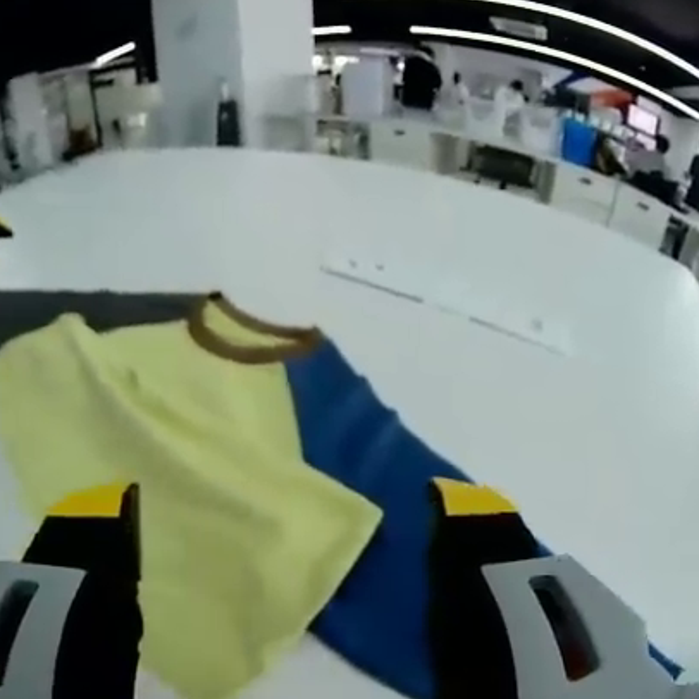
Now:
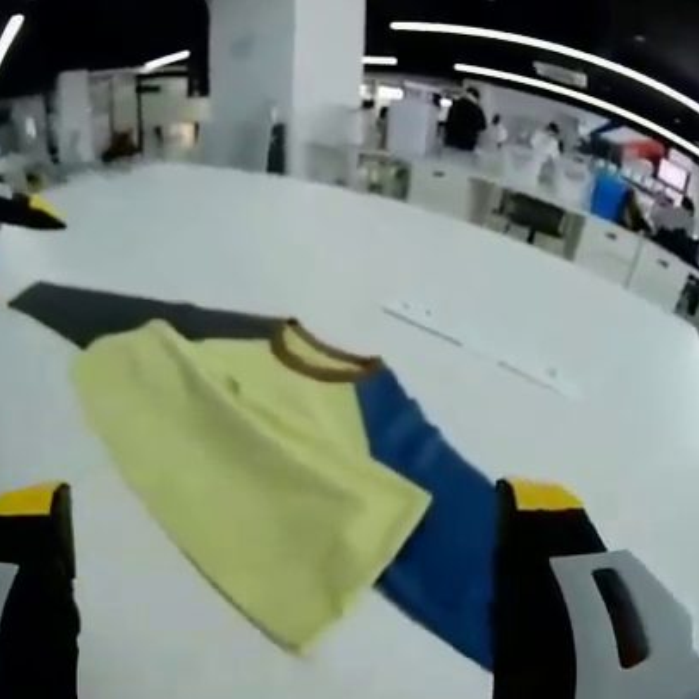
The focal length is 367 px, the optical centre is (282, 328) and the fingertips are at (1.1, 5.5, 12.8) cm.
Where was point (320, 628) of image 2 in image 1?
[238, 689]
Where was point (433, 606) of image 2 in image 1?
[380, 648]
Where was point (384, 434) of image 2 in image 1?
[322, 426]
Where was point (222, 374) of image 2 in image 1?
[124, 367]
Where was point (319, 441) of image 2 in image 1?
[228, 442]
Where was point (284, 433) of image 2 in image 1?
[184, 434]
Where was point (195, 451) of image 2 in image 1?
[92, 462]
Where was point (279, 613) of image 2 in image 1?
[191, 669]
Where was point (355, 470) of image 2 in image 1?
[274, 479]
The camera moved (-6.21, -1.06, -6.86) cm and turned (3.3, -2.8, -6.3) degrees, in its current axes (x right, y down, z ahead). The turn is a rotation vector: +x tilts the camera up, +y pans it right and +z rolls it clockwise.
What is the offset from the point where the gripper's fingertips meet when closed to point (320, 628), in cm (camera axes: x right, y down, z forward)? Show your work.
In image 1: (238, 689)
Lens distortion: too large to triangulate
Depth by eye ≈ 17.2 cm
Right of the camera ≈ 2.4 cm
Down from the camera ≈ 18.9 cm
Offset = (right, down, depth) - fingertips = (2.4, 18.9, 17.2) - (1.1, 5.5, 12.8) = (1.3, 13.4, 4.4) cm
Between the fingers? no
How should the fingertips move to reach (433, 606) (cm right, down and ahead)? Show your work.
In image 1: (380, 648)
Lens distortion: too large to triangulate
Depth by eye ≈ 17.9 cm
Right of the camera ≈ 10.2 cm
Down from the camera ≈ 18.9 cm
Offset = (right, down, depth) - fingertips = (10.2, 18.9, 17.9) - (1.1, 5.5, 12.8) = (9.1, 13.4, 5.1) cm
Between the fingers? no
